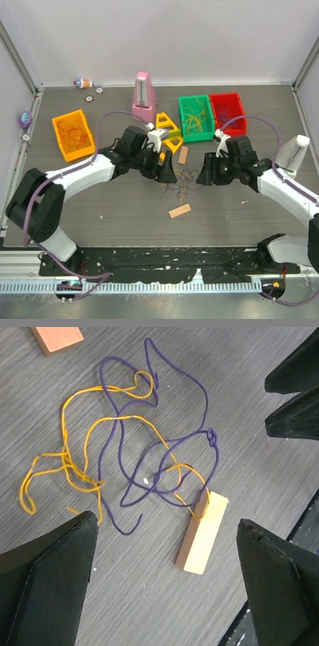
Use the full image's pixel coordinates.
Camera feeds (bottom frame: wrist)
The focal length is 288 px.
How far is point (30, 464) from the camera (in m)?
0.19
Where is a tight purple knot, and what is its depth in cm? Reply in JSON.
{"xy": [211, 439], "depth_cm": 27.1}
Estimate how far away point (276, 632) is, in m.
0.09
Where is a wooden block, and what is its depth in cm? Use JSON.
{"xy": [202, 533], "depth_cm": 26.1}
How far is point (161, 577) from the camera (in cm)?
25.9
